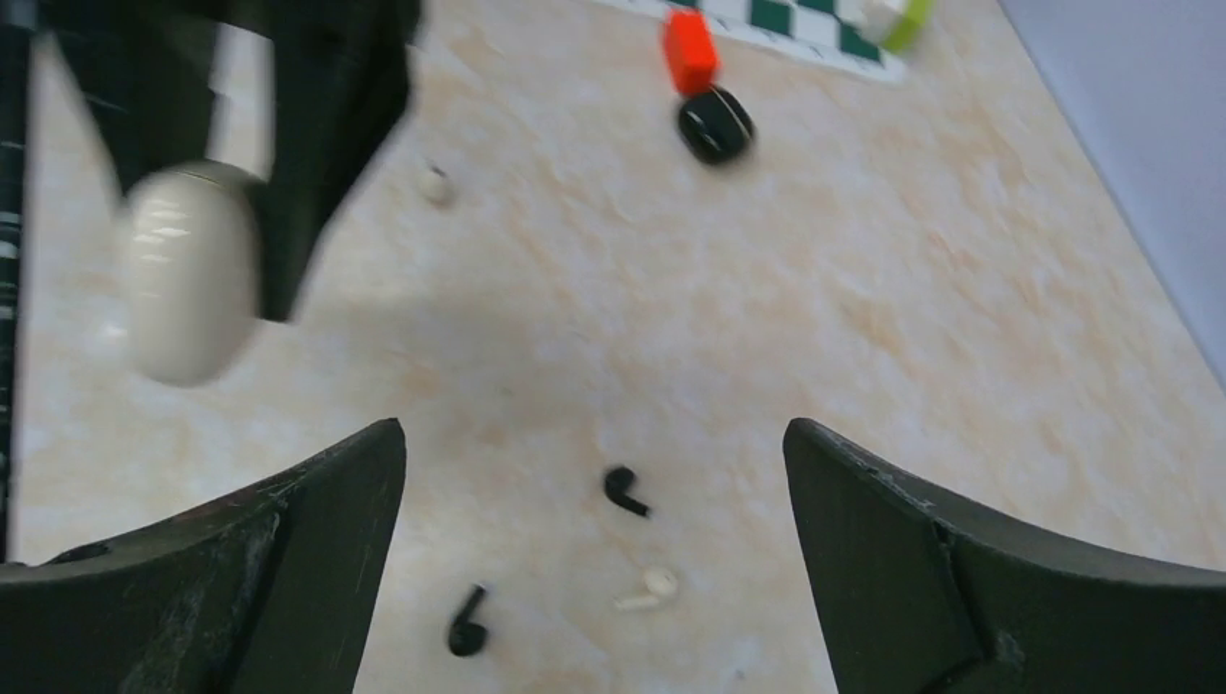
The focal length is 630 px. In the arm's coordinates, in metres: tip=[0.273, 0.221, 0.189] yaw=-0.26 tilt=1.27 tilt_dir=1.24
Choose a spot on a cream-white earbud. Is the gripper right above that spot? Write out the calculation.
Cream-white earbud: pixel (190, 232)
Spot straight below the gripper: (523, 527)
Error right in the image: about -0.093 m
Error up in the image: about 0.037 m
Image right, in the arm's axes = (cos(yaw), sin(yaw)) = (cos(-0.26), sin(-0.26)) = (0.966, -0.257)
Image up, in the arm's axes = (-sin(yaw), cos(yaw)) = (0.257, 0.966)
Move = error right * image right + error up * image up = -0.093 * (0.966, -0.257) + 0.037 * (0.257, 0.966) = (-0.080, 0.060) m
Target = tip + move = (0.273, 0.221) + (-0.080, 0.060) = (0.193, 0.281) m
Distance to move = sqrt((-0.080)^2 + 0.060^2) = 0.100 m
Lined up (within 0.02 m)? 0.100 >= 0.02, so no
